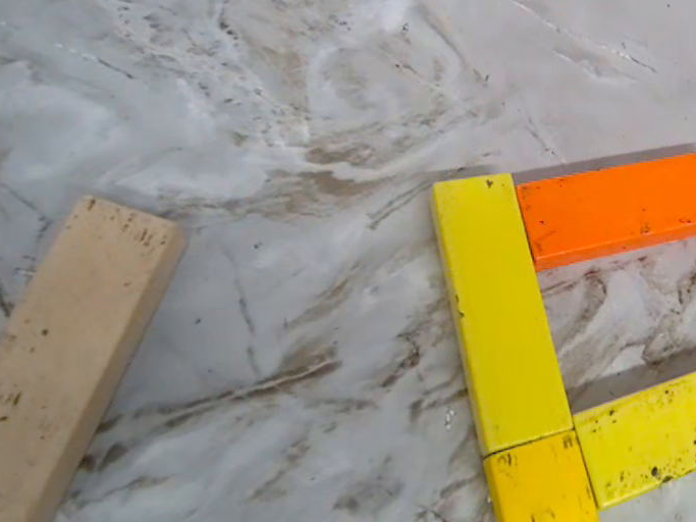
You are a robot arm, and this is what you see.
depth of the surface at (291,224)
In cm, please. -> 25.6
Please verify whether the lens is less than 50 cm from the surface at (268,271). Yes or no? -> yes
which is nearer, the surface at (362,508) or the surface at (179,147) -> surface at (362,508)
the depth at the surface at (324,416), in cm? -> 23.5
